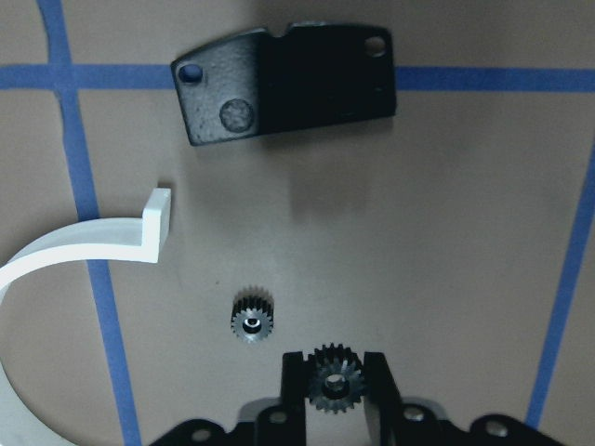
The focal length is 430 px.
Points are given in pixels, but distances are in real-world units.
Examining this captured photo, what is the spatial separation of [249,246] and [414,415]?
12.0 cm

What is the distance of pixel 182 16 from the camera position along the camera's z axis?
0.564 ft

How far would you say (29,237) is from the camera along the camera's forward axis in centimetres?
20.2

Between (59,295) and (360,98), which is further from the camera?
(59,295)

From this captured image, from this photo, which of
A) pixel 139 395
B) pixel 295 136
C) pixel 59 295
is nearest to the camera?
pixel 295 136

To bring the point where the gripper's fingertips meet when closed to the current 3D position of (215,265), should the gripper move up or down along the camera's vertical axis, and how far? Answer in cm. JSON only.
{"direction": "up", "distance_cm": 3.7}

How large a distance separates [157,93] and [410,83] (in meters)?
0.11

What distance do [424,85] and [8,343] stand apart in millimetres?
242

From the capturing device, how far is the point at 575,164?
0.677ft

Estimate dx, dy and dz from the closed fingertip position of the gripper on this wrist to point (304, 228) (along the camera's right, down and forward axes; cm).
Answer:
(-1.0, -5.6, 4.9)

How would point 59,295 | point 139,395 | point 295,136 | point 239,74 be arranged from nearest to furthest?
1. point 239,74
2. point 295,136
3. point 59,295
4. point 139,395

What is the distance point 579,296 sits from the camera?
23.5 cm

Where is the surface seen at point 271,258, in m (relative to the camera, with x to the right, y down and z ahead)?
(-0.014, 0.017, 0.215)

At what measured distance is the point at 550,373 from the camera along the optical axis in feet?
0.83

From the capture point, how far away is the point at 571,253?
224mm

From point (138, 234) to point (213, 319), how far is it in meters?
0.06

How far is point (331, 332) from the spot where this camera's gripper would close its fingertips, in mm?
73

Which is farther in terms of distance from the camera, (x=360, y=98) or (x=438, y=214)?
(x=438, y=214)

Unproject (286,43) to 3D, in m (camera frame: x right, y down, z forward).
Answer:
(-0.005, -0.071, 0.169)

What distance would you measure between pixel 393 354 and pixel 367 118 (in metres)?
0.13

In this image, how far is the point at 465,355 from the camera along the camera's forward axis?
0.24 meters

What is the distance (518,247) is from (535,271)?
19mm

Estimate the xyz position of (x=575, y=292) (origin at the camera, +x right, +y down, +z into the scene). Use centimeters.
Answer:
(15.0, 3.7, 23.4)

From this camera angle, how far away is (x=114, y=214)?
201 millimetres

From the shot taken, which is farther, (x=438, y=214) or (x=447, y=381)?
(x=447, y=381)

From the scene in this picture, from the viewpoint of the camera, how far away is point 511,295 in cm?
23.2

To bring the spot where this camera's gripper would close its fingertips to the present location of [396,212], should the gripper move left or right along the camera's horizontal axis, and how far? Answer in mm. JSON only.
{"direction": "right", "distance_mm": 34}
